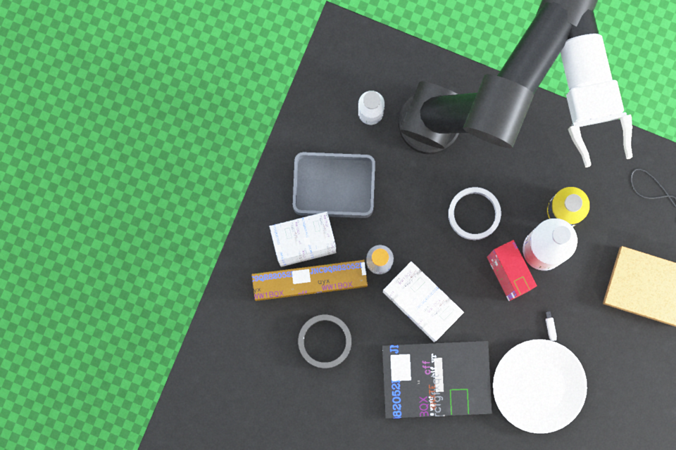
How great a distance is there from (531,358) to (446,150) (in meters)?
0.404

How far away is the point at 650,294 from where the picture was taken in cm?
349.6

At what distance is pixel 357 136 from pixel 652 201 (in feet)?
1.786

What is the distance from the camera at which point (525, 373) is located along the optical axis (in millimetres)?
3511

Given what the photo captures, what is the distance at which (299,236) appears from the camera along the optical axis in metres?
3.380

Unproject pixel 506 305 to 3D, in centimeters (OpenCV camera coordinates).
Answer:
(30.2, 14.5, 352.6)

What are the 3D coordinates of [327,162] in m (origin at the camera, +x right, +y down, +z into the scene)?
(-0.018, -0.114, 3.549)

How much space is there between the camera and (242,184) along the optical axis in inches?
170.18

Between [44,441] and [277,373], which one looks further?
[44,441]

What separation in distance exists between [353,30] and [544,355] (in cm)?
68.2

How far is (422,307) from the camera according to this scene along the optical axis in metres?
3.457

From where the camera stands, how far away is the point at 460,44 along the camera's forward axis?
4.349 m

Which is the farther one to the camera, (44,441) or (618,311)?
(44,441)

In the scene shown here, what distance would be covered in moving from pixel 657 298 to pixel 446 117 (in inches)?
21.14

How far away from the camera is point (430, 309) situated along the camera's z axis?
3.457 m

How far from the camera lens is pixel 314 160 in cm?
354.9

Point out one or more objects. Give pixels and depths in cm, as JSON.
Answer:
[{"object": "plate", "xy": [539, 386], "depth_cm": 350.9}]
